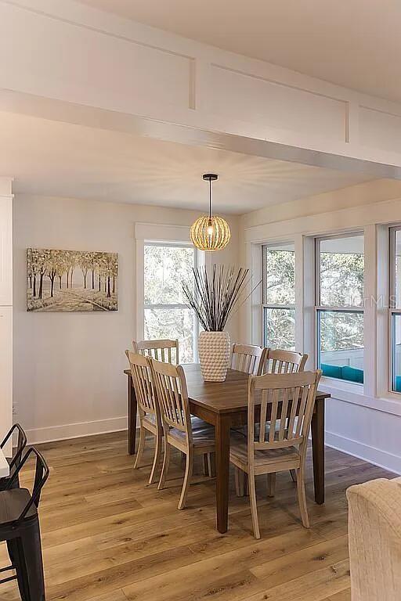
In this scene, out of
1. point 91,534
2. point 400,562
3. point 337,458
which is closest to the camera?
point 400,562

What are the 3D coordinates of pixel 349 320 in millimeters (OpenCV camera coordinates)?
(1422, 190, 4508)

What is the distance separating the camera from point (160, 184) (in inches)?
166

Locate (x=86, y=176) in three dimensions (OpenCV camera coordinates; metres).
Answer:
(-0.95, -1.04, 3.96)

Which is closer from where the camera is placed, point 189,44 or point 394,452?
point 189,44

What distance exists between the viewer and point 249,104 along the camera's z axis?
197 cm

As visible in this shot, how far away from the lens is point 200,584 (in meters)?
2.38

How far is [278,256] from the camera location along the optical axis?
5.50 meters

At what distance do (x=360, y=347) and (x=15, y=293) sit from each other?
10.9ft

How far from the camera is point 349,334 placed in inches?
178

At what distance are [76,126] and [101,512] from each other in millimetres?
2474

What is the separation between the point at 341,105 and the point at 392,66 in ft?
0.89

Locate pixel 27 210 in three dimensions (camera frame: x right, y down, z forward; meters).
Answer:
(-1.70, -0.89, 4.64)

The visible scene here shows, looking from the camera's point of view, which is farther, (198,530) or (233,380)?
(233,380)

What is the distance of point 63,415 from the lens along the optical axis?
4820 millimetres

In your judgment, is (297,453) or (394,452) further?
(394,452)

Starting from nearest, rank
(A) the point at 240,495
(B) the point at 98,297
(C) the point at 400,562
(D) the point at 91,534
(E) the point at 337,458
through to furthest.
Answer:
1. (C) the point at 400,562
2. (D) the point at 91,534
3. (A) the point at 240,495
4. (E) the point at 337,458
5. (B) the point at 98,297

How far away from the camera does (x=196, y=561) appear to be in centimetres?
258

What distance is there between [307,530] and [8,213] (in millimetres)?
3405

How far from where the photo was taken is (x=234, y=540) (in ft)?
9.18

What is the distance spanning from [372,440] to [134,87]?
3.58m

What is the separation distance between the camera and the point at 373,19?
1699 mm

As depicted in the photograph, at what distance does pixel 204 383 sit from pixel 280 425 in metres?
1.05
